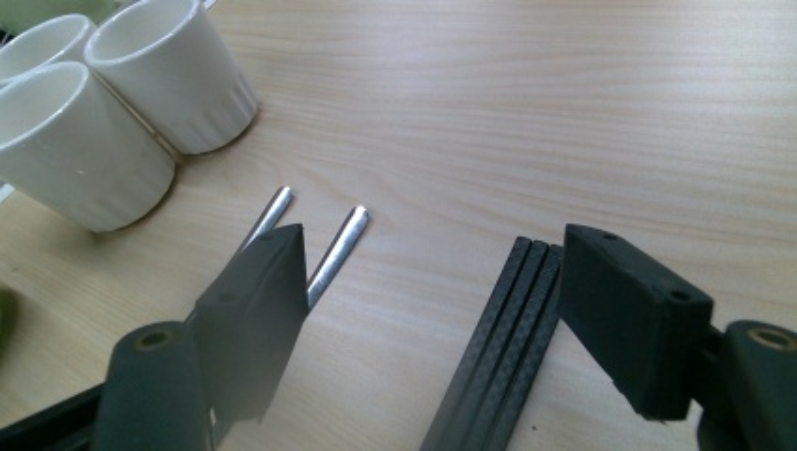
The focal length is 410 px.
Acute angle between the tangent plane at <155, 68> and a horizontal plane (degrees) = 87
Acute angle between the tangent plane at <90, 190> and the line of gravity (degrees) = 0
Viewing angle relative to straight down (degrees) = 36
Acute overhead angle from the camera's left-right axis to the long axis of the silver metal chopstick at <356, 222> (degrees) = 61
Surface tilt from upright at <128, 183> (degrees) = 2
